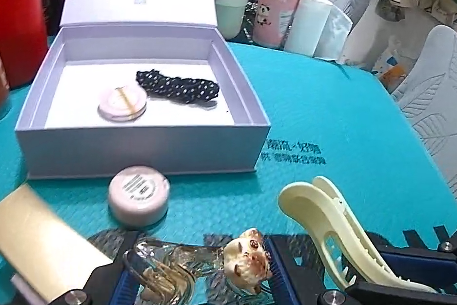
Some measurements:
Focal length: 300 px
Query: Suppose the round pink compact gets packed so it sits right over the red canister. In the photo, does the round pink compact move right or left?
Result: left
Query: Numbering them 1 and 2 from the left in this photo, which gets number 1, the gold card at (42, 252) or the black beaded clip at (179, 86)?
Result: the gold card
Query: A tight bounding box around the red canister must grow to also include the black beaded clip at (179, 86). Which side edge has to be pushed outward, the right or left one?
Result: right
Query: In a camera frame with z pointing forward, is the z-offset from the red canister to the gold card at (42, 252) negative or positive?
Result: negative
Query: Would the gold card at (42, 252) be in the half of this photo touching the neighbouring image if the neighbour went on the left?
Result: yes
Query: Where should a highlight box go to cover the pink round tin at (138, 196), left or right?
Result: left
